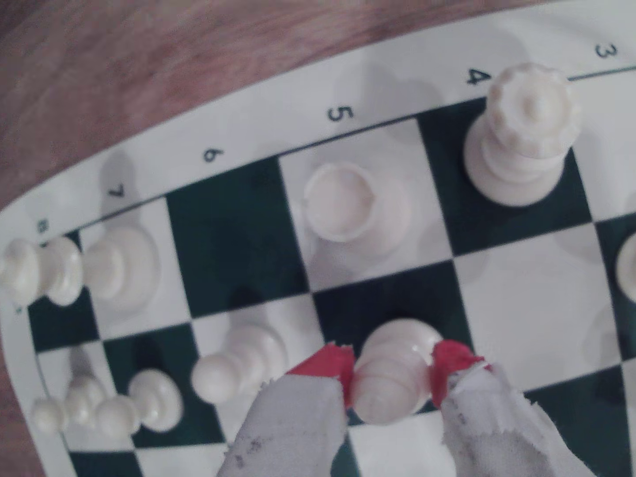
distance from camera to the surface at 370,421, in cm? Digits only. 9.9
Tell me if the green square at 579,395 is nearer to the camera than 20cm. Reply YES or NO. YES.
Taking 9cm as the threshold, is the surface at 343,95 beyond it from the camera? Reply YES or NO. YES.
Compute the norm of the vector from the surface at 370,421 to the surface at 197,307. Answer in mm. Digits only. 69
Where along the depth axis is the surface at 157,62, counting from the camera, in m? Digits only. 0.156
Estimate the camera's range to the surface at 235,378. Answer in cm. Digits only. 11.9
